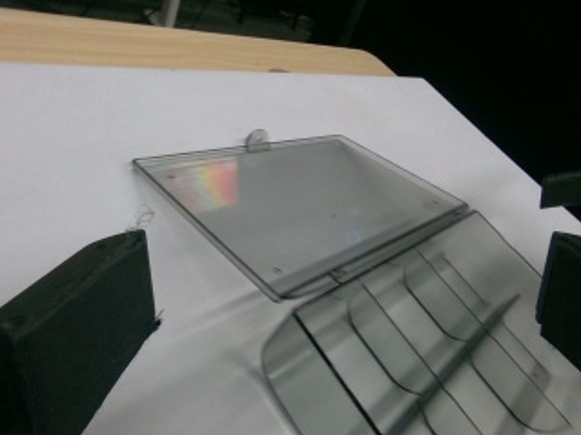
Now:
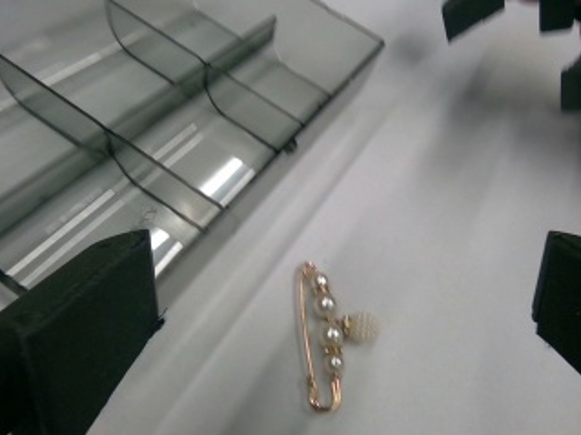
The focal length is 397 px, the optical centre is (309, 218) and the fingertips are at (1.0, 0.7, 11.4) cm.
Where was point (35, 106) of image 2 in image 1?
[358, 320]
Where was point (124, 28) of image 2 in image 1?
[408, 257]
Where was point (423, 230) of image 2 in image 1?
out of view
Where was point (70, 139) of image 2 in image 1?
[383, 367]
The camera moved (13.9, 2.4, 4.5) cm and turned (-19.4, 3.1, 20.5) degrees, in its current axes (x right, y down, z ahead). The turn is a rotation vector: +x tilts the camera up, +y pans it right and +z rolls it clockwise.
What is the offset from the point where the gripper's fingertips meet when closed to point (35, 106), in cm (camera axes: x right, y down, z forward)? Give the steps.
Same point in image 1: (358, 320)
Lens distortion: small
Corrected for the turn = (358, 320) rotated by (19.4, -3.1, -20.5) degrees = (344, 167)
Parallax in x = 344 - 35 = 309 px
Pixels from centre = 344 - 309 = 35 px
Depth = (focal length * move right - pixels from centre * move ahead) / parallax = (397 * 13.9 - 35 * 4.5) / 309 = (5518.3 - 157.5) / 309 = 5360.8 / 309 = 17.3 cm
Right of the camera ~ -12.1 cm
Down from the camera ~ -5.0 cm
Offset = (right, down, depth) - fingertips = (-12.1, -5.0, 17.3) - (1.0, 0.7, 11.4) = (-13.1, -5.7, 5.9) cm
Between the fingers? no
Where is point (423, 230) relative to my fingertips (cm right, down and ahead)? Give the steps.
Same point in image 1: out of view, so can't triangulate
Estimated depth ~ 20.1 cm
Right of the camera = (x - centre x) * depth / focal length = (423 - 309) * 20.1 / 397 = 5.8 cm
Down from the camera = (y - centre y) * depth / focal length = (230 - 218) * 20.1 / 397 = 0.6 cm
Offset = (right, down, depth) - fingertips = (5.8, 0.6, 20.1) - (1.0, 0.7, 11.4) = (4.8, -0.1, 8.7) cm
Between the fingers? no
